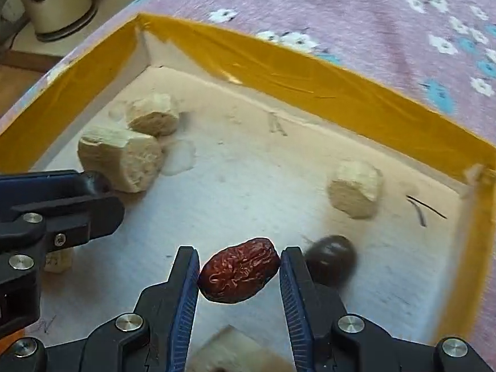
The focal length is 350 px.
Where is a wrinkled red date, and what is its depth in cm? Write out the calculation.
Position in the image: (236, 273)
Opposite edges: (225, 248), (252, 295)
Apparent size = sqrt((252 - 225)**2 + (295 - 248)**2) = 54 px
Actual size ~ 1.9 cm
Distance = focal length * actual size / apparent size = 350 * 1.9 / 54 = 12.3 cm
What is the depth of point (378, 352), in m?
0.066
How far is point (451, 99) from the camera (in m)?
0.199
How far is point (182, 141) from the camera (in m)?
0.195
